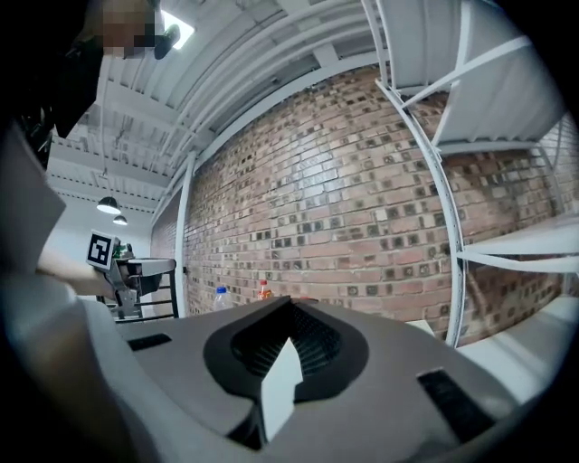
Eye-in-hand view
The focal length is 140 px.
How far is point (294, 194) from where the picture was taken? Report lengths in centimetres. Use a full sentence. The camera sees point (294, 194) at a depth of 75.2cm.
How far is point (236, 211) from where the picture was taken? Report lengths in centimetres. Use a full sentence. The camera sees point (236, 211) at a depth of 101.6cm.
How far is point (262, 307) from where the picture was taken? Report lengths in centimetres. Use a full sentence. The camera sees point (262, 307) at a depth of 8.5cm.
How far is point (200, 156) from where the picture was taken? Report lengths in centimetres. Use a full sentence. The camera sees point (200, 156) at a depth of 172.5cm.
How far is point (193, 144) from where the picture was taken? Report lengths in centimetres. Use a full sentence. The camera sees point (193, 144) at a depth of 162.2cm.
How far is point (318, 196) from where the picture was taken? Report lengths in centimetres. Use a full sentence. The camera sees point (318, 196) at a depth of 67.1cm.
